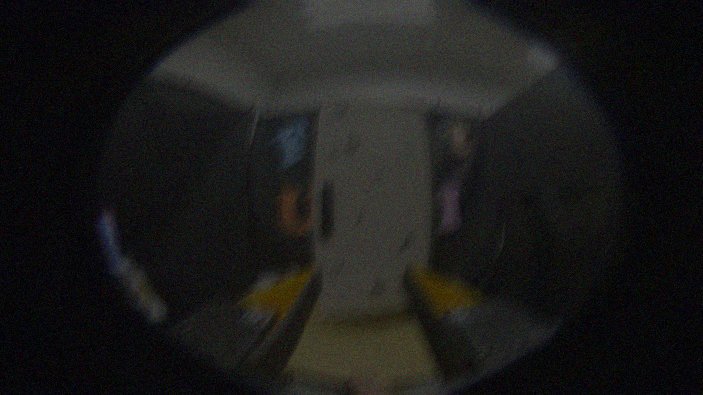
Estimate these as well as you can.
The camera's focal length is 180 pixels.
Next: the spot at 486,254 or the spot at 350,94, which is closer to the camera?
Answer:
The spot at 486,254
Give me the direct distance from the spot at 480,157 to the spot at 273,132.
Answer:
157.1 cm
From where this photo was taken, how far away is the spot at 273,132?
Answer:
122.2 cm
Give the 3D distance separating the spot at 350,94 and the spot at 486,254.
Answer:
188.4 cm
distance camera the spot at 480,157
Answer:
96.4 cm
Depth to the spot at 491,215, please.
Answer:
91.9 cm
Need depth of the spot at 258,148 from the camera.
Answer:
116.5 cm
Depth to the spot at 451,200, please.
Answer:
101.6 cm
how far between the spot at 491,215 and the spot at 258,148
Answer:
177.9 cm
